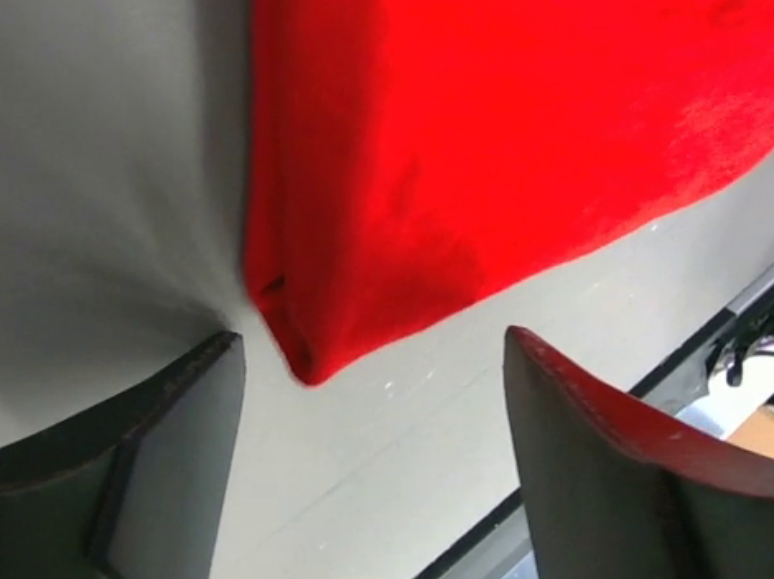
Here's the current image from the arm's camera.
### How far ahead along the tool axis is the red cloth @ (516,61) from the TCP?
3.4 cm

### Determine the left-right offset of the red cloth from the fingertips.
Right by 2.9 cm

